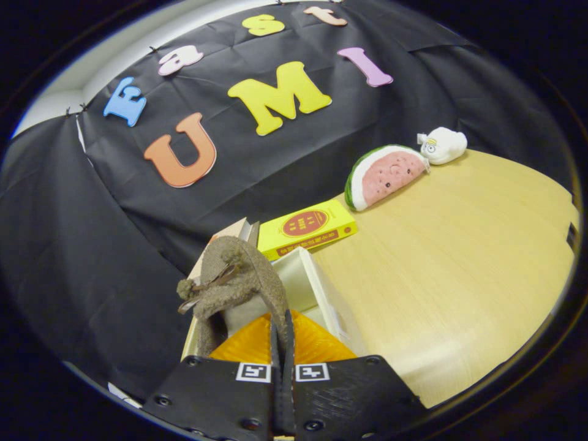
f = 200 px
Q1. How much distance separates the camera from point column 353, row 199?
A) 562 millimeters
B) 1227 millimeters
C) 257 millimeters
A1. A) 562 millimeters

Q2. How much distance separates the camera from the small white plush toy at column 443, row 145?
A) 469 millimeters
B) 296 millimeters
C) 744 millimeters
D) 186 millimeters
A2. A) 469 millimeters

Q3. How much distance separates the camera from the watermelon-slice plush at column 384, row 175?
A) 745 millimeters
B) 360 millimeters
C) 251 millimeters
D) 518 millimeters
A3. D) 518 millimeters

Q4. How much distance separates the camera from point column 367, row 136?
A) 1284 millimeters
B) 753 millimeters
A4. B) 753 millimeters

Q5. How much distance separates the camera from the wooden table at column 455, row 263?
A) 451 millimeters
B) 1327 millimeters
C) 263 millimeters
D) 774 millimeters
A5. C) 263 millimeters

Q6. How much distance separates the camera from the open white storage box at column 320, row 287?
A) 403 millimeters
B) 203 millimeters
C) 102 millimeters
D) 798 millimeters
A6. B) 203 millimeters

